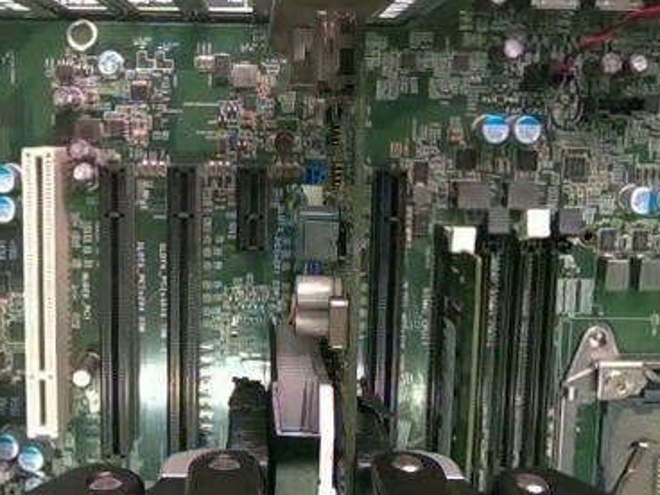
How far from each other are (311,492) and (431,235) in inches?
4.34

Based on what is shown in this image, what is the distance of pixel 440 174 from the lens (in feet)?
0.714

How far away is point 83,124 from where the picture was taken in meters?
0.205

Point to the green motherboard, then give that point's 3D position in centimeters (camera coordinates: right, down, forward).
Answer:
(164, 110), at (-5.0, -4.1, 20.7)

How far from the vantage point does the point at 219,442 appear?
22.4 centimetres

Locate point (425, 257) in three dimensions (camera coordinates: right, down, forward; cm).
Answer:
(2.9, 0.3, 22.1)

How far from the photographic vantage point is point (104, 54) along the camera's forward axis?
0.202m

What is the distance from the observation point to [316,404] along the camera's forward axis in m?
0.134

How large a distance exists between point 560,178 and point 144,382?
0.143 m

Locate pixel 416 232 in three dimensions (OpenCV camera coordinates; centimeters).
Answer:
(2.6, -0.5, 21.9)

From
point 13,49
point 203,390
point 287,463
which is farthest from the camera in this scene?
point 203,390

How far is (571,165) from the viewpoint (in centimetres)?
22.0

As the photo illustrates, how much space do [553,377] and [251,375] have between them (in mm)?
94

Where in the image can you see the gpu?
(307, 287)

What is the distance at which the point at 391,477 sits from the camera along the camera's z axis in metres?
0.108

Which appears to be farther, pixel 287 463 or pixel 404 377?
pixel 404 377

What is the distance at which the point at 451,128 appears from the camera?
215 millimetres

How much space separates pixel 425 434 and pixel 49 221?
132mm

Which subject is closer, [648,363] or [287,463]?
[287,463]
